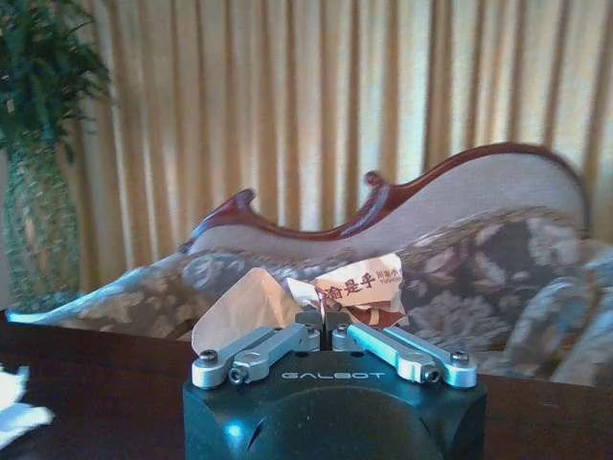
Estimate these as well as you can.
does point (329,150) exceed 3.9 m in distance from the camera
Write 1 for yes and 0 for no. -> 0
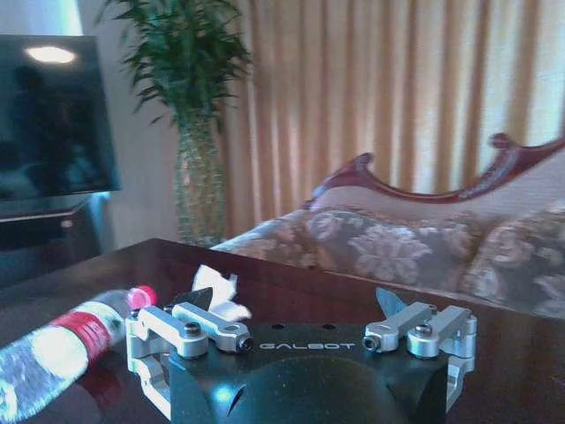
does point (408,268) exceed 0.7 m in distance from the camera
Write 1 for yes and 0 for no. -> 1
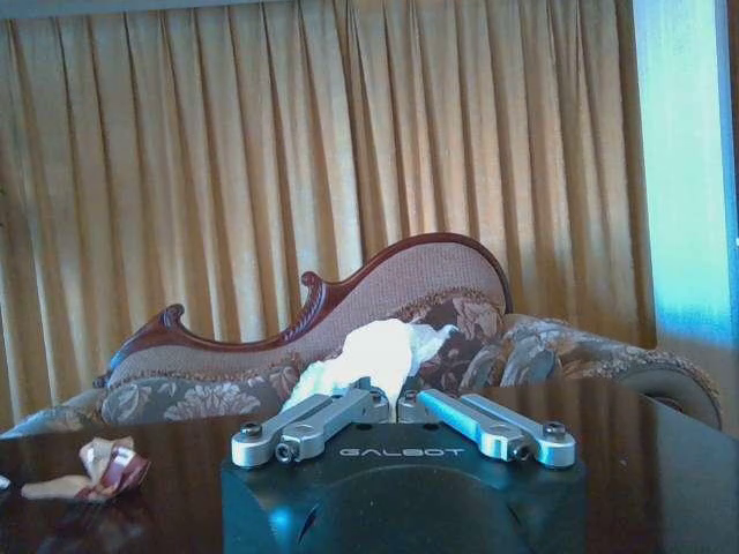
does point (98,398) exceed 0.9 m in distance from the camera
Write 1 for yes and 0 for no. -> 1
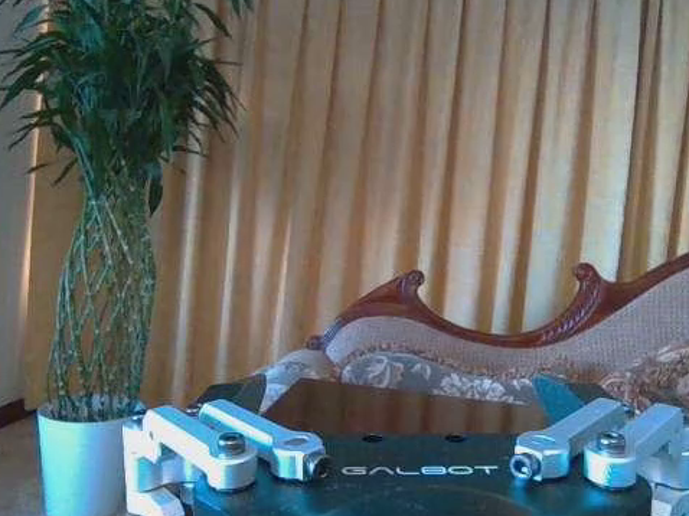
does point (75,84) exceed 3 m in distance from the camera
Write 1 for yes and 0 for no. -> 0
